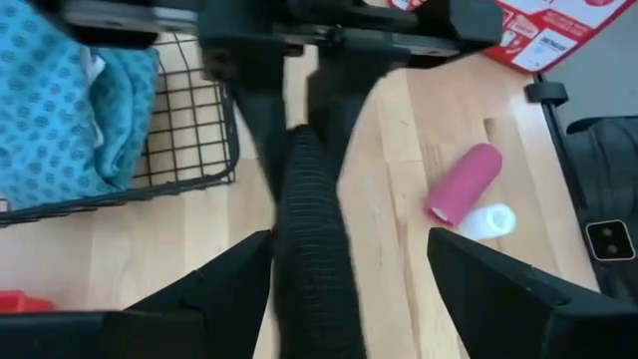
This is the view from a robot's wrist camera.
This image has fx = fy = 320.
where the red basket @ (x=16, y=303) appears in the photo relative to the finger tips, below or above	Below
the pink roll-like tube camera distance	35 centimeters
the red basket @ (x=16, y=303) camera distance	26 centimeters
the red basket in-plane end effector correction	26 centimeters left; 13 centimeters down
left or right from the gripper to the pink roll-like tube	Right
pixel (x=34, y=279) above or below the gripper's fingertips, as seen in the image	Below
